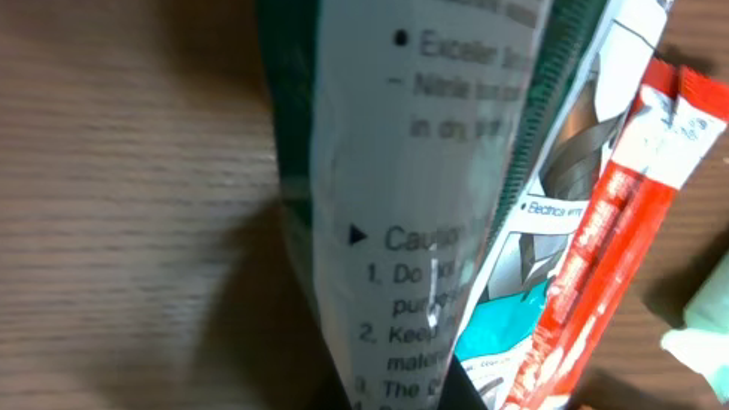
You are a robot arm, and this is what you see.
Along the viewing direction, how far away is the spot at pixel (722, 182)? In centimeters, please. It's roughly 16.1cm from the lens.
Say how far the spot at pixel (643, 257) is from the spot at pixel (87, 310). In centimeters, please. About 16.9cm.
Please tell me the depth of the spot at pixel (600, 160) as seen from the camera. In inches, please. I'd estimate 4.5in.
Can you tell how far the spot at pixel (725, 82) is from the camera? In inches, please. Maybe 5.8in.
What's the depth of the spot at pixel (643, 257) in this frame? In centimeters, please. That's 15.2cm.
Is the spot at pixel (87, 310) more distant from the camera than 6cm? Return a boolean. True
